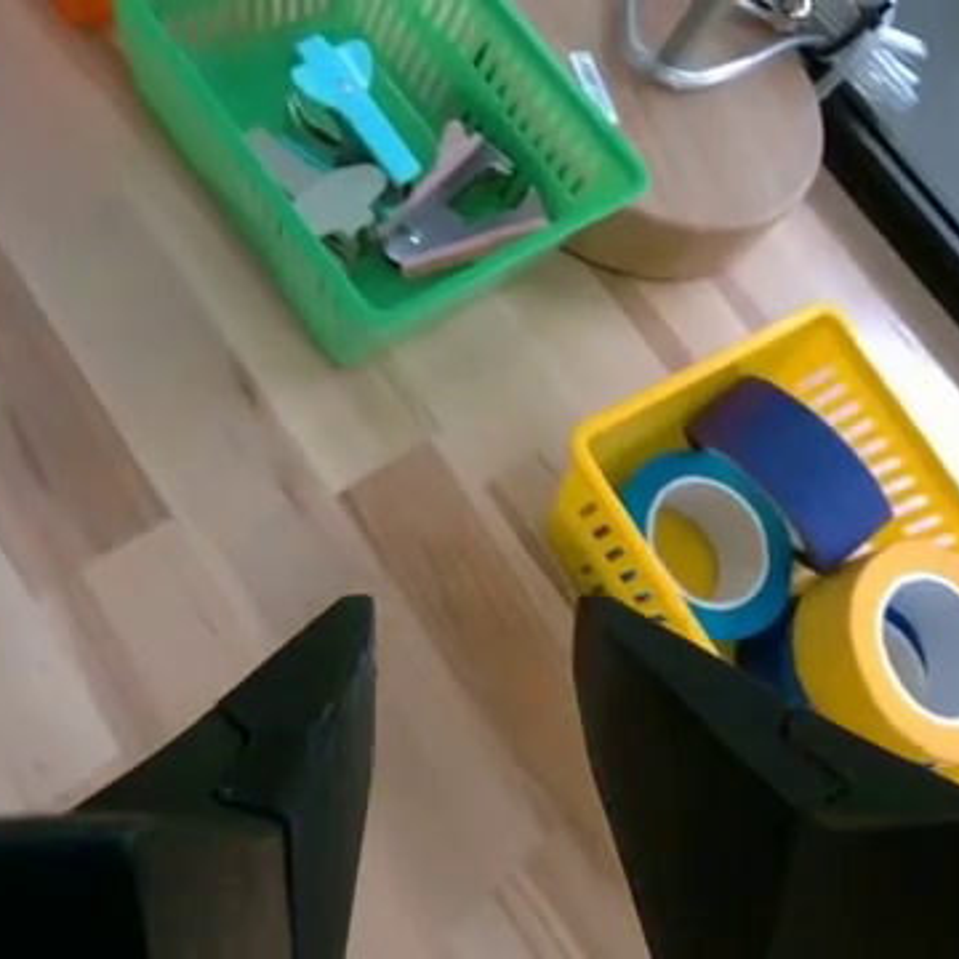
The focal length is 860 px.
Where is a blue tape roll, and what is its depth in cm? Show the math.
Location: (757, 427)
Edges: (724, 395), (863, 541)
Size in the image = √((863 - 724)² + (541 - 395)²) = 202 px
Actual size ≈ 5.7 cm
Distance = focal length · actual size / size in the image = 860 · 5.7 / 202 = 24.3 cm
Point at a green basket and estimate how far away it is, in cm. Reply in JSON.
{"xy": [470, 67], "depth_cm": 29.7}
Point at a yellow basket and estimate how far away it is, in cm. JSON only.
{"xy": [800, 355], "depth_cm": 27.7}
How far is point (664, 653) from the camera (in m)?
0.09
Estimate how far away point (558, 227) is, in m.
0.25
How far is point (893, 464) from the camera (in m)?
0.27
